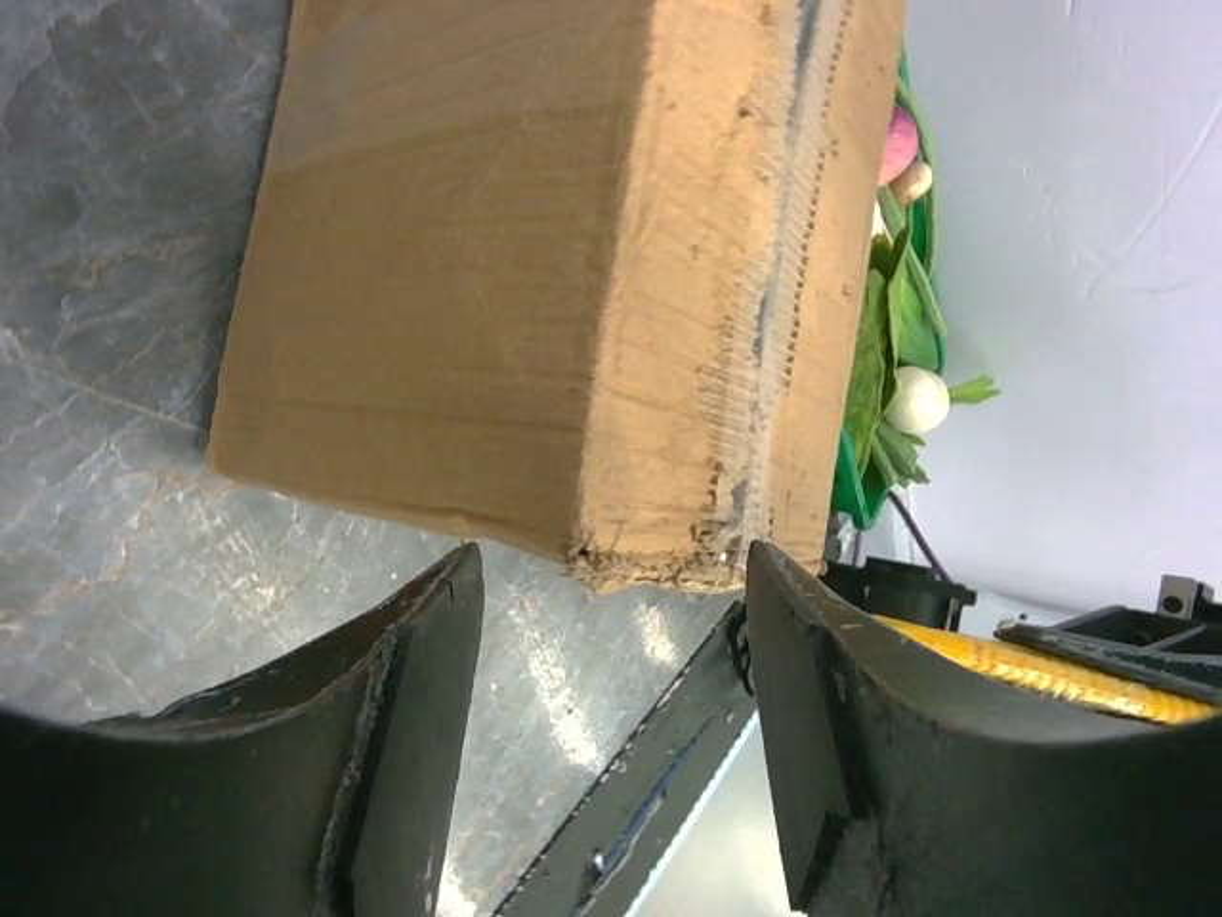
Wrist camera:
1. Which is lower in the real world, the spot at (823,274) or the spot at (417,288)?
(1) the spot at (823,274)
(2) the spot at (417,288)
2
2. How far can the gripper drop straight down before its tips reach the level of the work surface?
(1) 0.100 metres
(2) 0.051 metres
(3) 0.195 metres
3
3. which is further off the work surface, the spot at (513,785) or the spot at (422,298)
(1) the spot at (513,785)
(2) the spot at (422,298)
2
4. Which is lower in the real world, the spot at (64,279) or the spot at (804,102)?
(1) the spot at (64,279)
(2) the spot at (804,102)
1
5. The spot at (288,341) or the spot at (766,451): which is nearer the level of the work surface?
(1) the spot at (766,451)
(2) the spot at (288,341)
2
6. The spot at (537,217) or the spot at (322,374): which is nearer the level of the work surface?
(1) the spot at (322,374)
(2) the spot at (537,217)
1
